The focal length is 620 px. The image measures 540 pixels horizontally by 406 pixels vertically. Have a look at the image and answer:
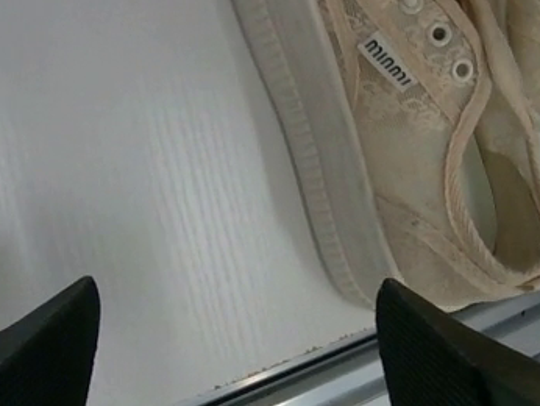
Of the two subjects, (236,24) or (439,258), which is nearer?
(439,258)

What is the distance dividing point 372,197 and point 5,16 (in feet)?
0.499

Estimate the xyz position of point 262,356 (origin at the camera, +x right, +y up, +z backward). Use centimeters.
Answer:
(-0.3, -7.0, -27.5)

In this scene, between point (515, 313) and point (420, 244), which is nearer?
point (420, 244)

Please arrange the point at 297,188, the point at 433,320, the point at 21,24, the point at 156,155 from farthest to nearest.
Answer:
the point at 297,188, the point at 156,155, the point at 21,24, the point at 433,320

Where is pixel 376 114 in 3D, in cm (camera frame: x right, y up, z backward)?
(4.0, 3.3, -23.4)

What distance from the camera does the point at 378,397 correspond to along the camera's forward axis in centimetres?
30.8

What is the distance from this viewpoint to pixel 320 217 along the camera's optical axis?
27.2cm

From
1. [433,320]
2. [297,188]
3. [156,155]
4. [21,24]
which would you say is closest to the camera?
[433,320]

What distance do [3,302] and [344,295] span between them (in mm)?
151

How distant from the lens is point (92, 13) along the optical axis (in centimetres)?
23.7

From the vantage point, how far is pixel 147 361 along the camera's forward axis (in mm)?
249

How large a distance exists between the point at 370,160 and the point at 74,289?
136mm

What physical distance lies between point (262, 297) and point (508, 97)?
131 mm

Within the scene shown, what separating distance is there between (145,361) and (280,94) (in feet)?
0.416

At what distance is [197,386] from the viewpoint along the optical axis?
26.0cm

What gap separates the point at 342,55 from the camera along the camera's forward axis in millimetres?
237

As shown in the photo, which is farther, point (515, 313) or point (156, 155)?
point (515, 313)

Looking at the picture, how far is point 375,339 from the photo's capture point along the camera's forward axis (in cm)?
30.7

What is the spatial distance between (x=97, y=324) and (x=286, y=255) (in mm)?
143

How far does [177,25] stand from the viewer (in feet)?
0.831

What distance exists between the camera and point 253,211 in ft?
0.892

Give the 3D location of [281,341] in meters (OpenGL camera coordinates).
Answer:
(0.005, -0.063, -0.280)
